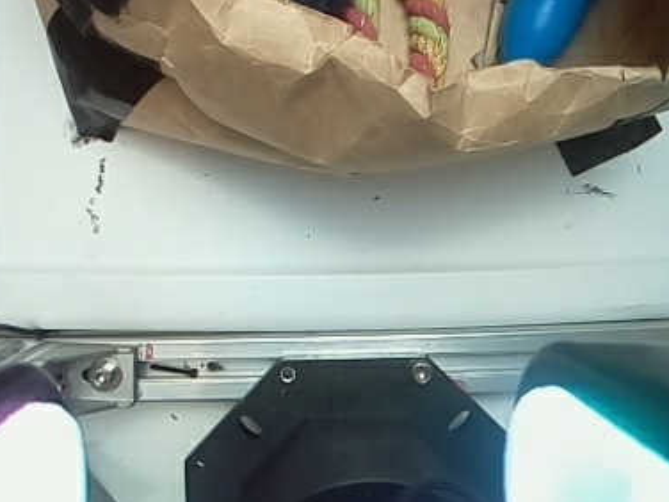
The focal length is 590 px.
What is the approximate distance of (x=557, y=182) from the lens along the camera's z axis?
11.48 inches

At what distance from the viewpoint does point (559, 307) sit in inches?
11.57

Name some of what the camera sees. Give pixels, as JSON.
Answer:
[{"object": "black base plate", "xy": [340, 469]}]

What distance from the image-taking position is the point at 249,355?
11.16 inches

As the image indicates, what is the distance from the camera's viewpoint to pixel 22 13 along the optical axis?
0.263 metres

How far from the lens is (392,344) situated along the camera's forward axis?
290 millimetres

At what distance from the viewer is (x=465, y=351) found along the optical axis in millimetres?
291

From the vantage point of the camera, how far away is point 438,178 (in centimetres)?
28.5
